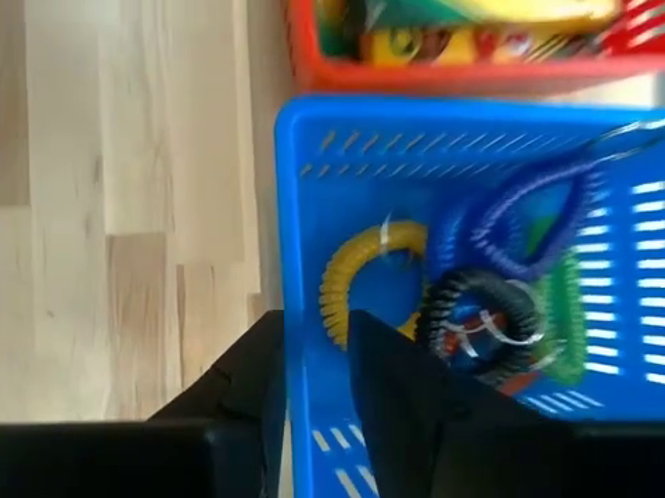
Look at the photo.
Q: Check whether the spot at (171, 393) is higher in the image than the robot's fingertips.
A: No
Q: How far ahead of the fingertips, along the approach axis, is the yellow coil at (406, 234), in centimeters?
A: 6.5 cm
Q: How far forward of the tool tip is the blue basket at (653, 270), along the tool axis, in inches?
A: 2.4 in
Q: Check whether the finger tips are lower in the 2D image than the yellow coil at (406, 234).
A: Yes
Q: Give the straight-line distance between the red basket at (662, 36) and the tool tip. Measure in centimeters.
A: 16.6 cm
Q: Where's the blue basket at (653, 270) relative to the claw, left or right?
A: Right
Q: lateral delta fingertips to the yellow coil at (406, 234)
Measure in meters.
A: 0.035 m to the right
